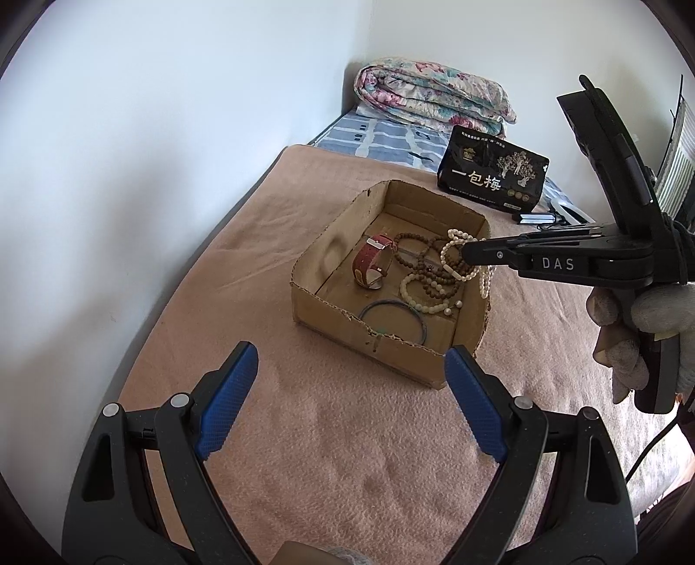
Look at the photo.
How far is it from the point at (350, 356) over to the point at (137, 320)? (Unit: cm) Approximately 23.9 cm.
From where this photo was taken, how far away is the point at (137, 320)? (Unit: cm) 22.6 cm, roughly.
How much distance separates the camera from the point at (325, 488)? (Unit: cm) Estimated at 15.9 cm.
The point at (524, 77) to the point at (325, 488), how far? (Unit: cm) My estimate is 196.2 cm.
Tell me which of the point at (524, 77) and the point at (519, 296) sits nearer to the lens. That would be the point at (519, 296).
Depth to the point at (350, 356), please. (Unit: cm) Depth: 24.6 cm.
